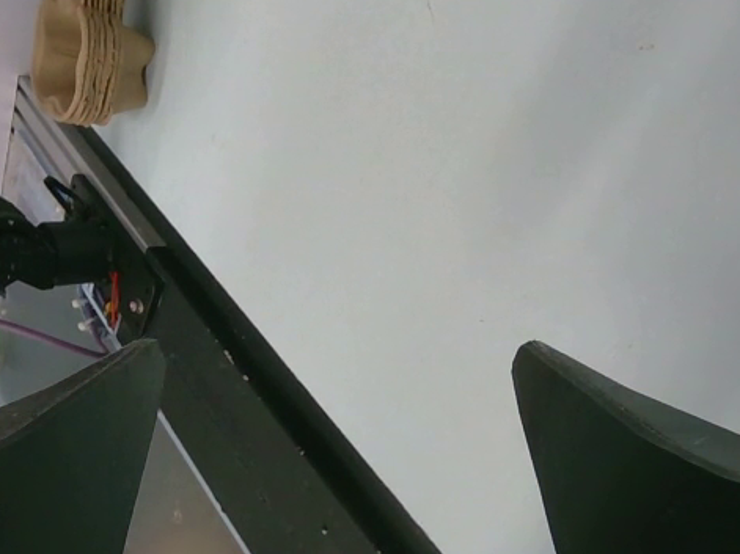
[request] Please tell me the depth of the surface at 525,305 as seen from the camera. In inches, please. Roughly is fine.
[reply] 12 inches
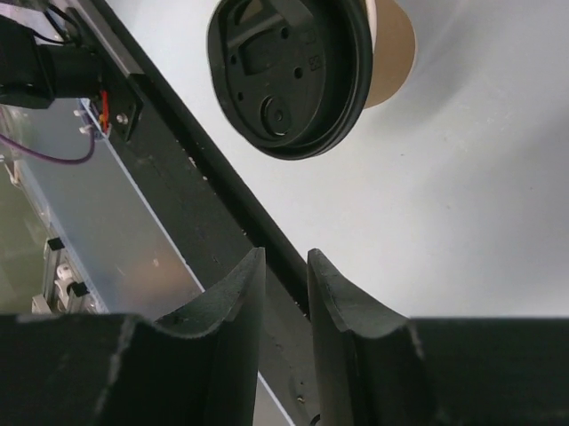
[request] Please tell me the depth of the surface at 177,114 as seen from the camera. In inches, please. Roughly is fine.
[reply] 16 inches
